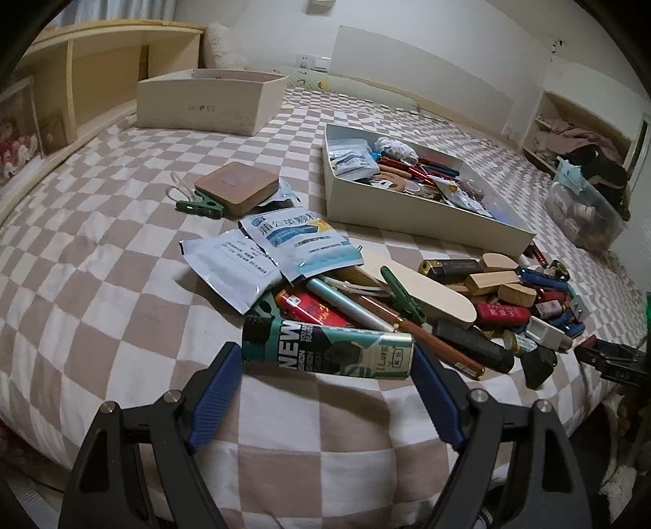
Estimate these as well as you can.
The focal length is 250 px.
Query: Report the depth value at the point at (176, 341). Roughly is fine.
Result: 12 centimeters
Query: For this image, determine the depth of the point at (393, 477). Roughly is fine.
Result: 10 centimeters
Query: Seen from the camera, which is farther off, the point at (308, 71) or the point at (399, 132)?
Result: the point at (308, 71)
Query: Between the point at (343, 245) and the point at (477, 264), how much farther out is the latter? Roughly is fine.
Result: 4 centimeters
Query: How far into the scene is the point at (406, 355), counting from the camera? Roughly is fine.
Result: 10 centimeters
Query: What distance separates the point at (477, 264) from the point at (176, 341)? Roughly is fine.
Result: 27 centimeters
